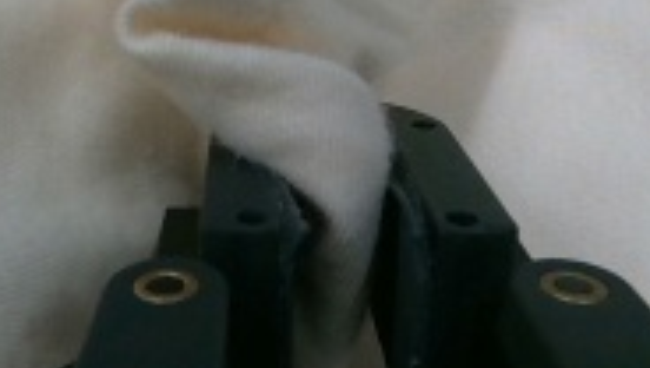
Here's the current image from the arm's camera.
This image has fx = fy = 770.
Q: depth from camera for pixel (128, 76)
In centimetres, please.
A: 10
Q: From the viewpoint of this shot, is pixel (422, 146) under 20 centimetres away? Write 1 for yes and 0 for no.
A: 1
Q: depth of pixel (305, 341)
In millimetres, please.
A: 92
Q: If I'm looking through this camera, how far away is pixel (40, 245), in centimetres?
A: 10
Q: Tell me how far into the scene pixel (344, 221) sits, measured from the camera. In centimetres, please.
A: 9
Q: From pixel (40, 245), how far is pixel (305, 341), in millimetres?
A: 36
